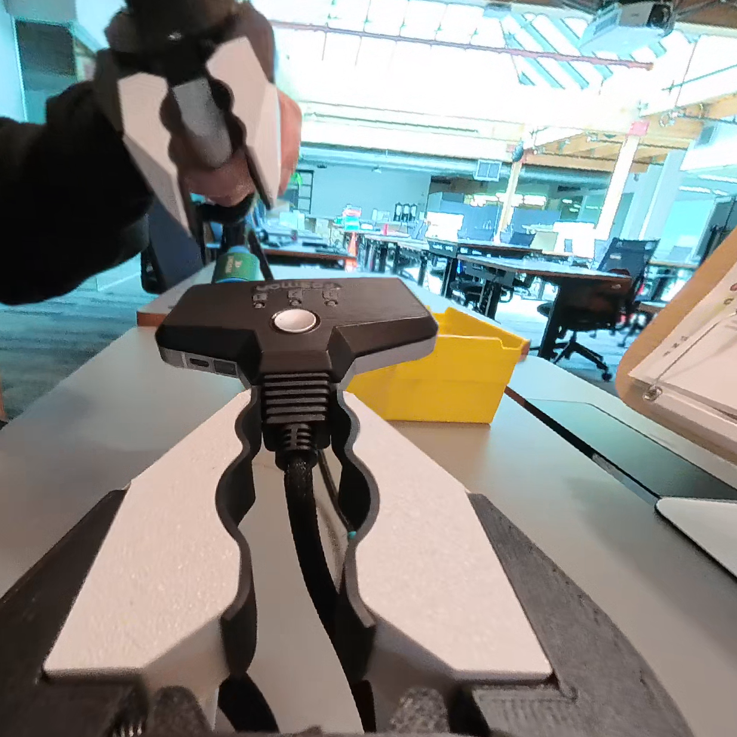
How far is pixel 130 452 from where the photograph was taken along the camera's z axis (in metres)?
0.391

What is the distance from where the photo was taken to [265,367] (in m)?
0.147

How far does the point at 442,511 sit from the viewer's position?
3.50 inches

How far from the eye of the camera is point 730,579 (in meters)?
0.354

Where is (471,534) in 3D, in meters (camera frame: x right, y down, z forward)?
(0.017, 0.030, 0.084)

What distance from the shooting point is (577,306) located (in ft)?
12.462

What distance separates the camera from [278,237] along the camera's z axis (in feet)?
13.600

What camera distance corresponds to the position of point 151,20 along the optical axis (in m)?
0.271

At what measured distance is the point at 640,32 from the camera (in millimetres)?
4932

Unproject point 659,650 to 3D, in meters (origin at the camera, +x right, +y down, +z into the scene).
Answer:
(0.158, 0.157, 0.272)

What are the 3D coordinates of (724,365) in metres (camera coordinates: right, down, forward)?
(0.232, 0.004, 0.364)

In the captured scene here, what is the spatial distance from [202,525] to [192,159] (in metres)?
0.287

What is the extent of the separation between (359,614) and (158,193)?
0.733 ft

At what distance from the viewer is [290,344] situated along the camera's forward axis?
0.157 meters

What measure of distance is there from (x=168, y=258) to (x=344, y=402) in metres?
1.455
